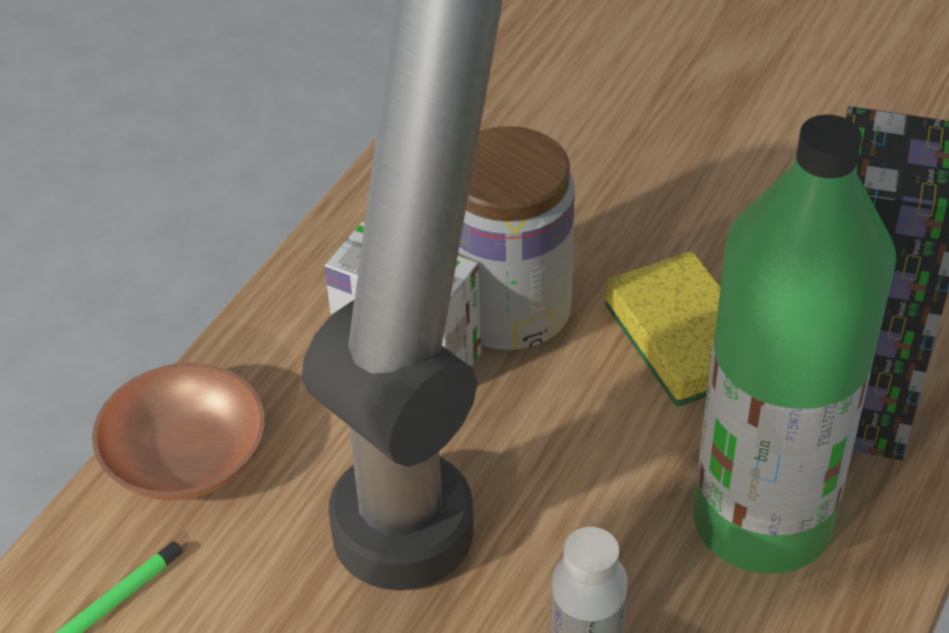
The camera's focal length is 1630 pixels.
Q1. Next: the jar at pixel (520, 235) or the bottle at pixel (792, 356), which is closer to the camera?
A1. the bottle

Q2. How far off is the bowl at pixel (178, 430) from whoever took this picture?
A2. 107.6 cm

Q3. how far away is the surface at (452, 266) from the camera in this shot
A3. 85.4 cm

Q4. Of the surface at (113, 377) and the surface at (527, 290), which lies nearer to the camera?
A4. the surface at (527, 290)

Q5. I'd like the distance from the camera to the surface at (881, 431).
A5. 103.6 cm

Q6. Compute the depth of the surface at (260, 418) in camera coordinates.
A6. 104.7 cm

